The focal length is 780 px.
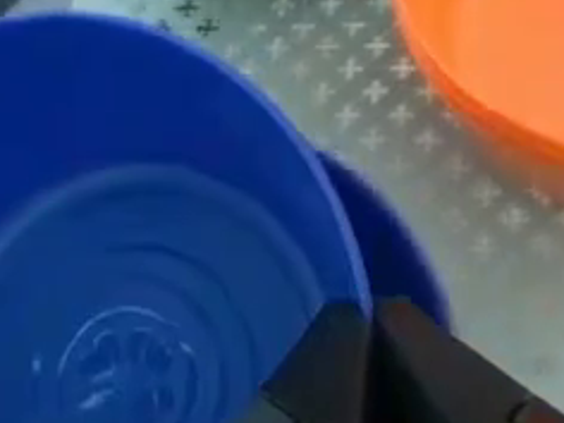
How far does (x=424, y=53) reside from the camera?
174 millimetres

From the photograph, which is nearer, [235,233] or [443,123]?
[235,233]

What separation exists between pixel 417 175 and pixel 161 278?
99 mm

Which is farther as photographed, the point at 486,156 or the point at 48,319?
the point at 486,156

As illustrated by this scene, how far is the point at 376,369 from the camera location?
0.089 meters

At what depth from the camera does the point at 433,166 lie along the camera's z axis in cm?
22.6

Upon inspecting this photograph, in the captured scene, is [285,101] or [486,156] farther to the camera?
[285,101]

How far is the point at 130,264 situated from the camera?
0.158 meters

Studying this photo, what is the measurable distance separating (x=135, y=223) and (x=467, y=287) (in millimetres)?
98

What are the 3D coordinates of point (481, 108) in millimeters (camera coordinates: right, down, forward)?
(43, -22, 166)

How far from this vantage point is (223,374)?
0.485 feet

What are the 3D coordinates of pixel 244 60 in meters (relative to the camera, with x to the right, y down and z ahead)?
(-0.012, -0.049, 0.255)

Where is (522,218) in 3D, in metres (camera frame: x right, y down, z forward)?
(0.067, 0.002, 0.214)

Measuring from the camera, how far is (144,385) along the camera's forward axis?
15.2 centimetres

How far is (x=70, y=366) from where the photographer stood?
0.514ft

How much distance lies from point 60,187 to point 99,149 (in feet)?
0.042

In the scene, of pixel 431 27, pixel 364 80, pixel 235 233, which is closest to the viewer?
pixel 235 233

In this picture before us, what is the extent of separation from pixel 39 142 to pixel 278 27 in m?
0.122

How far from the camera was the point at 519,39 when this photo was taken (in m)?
0.223

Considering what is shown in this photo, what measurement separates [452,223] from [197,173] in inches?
3.63

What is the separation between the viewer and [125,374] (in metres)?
0.154

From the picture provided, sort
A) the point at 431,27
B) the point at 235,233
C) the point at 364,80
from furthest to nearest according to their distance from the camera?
the point at 364,80, the point at 431,27, the point at 235,233

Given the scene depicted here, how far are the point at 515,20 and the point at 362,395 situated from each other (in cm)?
17.7
